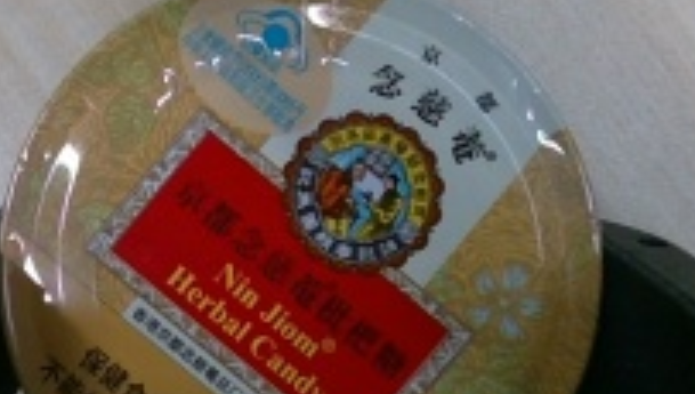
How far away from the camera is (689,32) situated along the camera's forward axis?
12.1cm

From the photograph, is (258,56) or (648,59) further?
(648,59)

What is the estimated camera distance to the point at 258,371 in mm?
85

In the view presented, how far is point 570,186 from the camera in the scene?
0.304 feet

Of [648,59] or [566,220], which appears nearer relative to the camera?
[566,220]

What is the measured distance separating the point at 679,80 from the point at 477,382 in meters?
0.06

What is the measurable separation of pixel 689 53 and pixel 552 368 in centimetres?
5.7

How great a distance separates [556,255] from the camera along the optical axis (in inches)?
3.59

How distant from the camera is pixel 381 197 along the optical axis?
0.09m

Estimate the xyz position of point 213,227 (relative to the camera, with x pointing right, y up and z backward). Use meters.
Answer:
(-0.015, -0.004, -0.084)

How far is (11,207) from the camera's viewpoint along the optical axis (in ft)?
0.26

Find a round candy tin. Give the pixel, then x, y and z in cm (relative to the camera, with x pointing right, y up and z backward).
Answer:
(302, 265), at (-0.5, -0.8, -8.6)

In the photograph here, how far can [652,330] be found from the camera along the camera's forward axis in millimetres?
83

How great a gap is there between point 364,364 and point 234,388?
0.050 feet

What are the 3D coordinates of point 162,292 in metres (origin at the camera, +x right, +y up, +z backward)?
(-0.021, -0.011, -0.083)

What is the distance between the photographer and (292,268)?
0.09 meters
